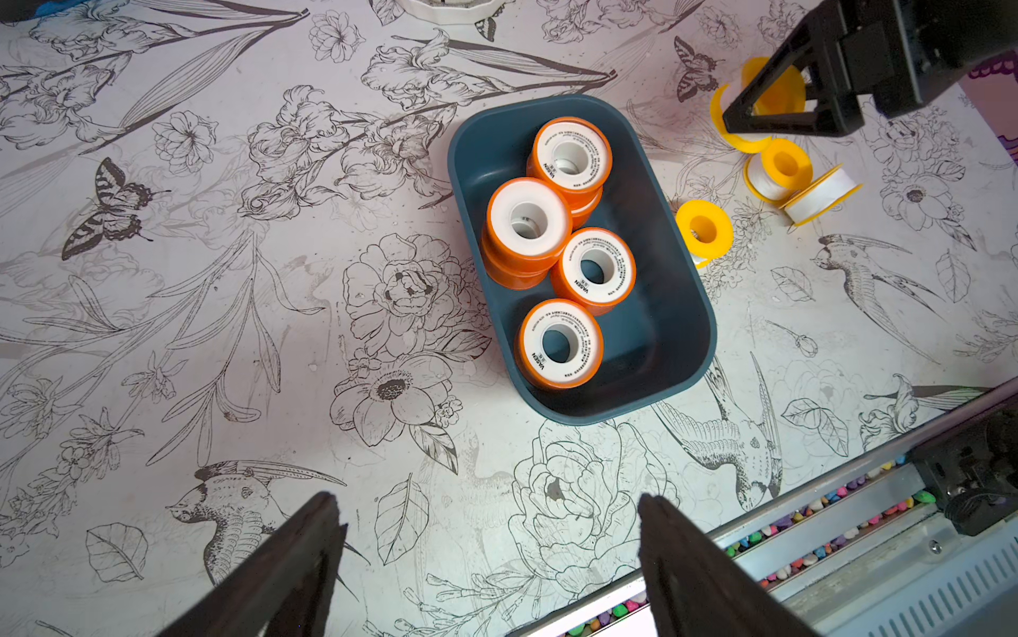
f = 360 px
Input: The orange spool at (570, 153) width? Round it.
Output: About 3 inches across.
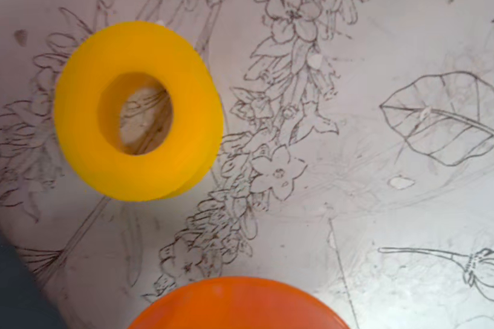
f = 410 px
Input: The yellow spool at (127, 54) width? Round it.
Output: About 2 inches across.
